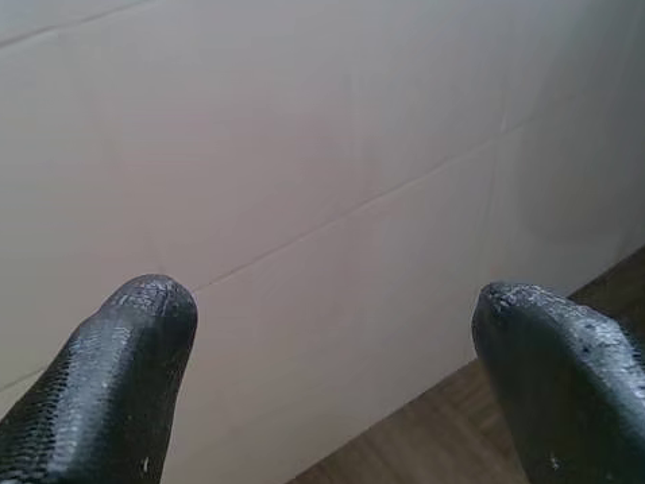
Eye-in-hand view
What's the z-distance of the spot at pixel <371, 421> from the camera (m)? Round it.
0.86
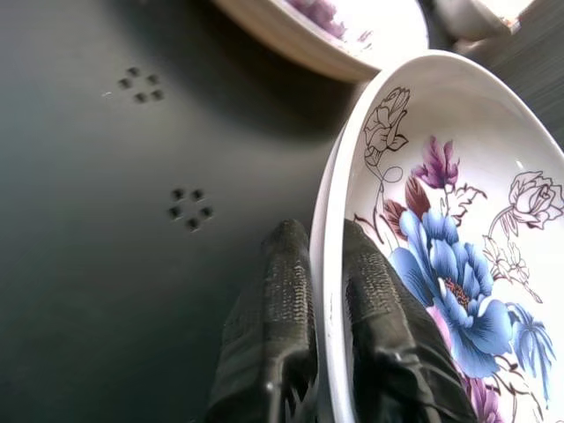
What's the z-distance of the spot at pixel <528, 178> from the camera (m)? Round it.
0.17
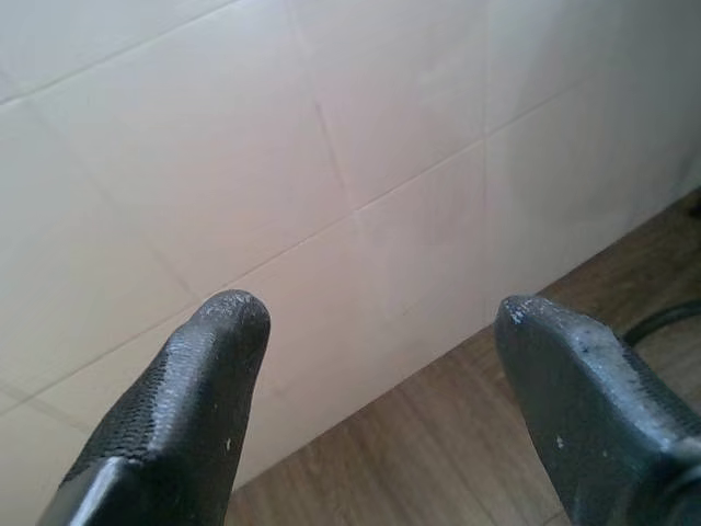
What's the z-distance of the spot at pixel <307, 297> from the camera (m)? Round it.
0.56
